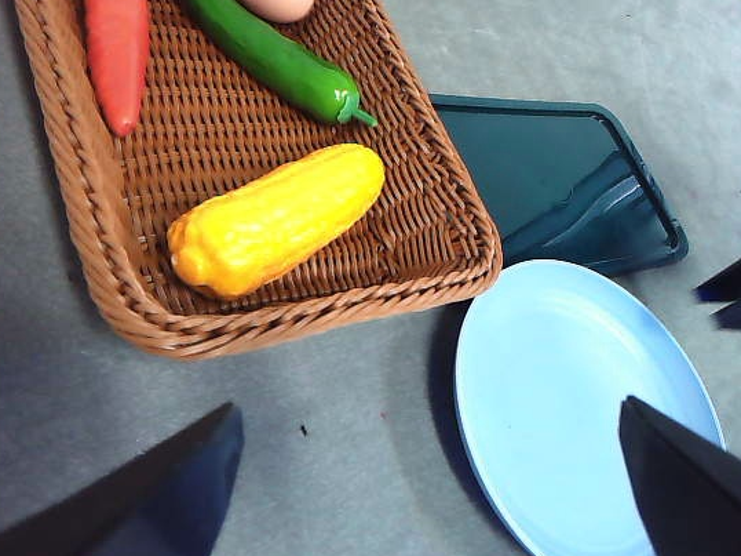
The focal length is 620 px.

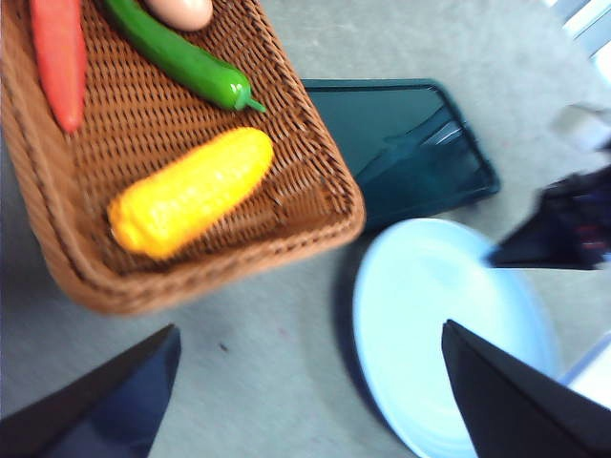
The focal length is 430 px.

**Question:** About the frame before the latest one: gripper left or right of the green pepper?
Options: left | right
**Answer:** right

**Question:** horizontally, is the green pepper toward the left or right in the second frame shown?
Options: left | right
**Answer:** left

